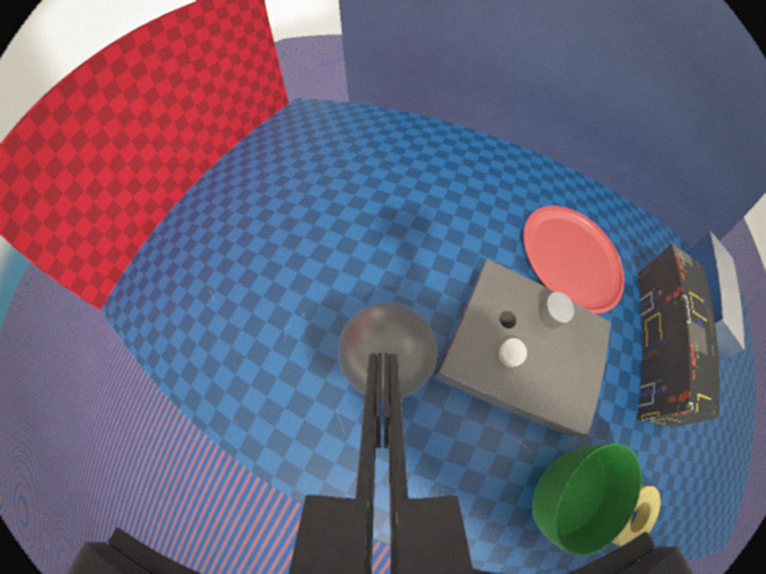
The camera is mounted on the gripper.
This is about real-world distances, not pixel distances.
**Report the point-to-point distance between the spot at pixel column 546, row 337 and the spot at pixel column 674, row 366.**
Around 5.8 inches

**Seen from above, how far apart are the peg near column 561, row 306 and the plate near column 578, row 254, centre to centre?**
Around 3.9 inches

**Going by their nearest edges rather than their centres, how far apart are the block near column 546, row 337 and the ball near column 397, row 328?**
Around 0.2 inches

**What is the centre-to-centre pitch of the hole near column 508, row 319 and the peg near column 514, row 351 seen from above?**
Around 1.1 inches

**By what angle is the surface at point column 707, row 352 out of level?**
Around 0°

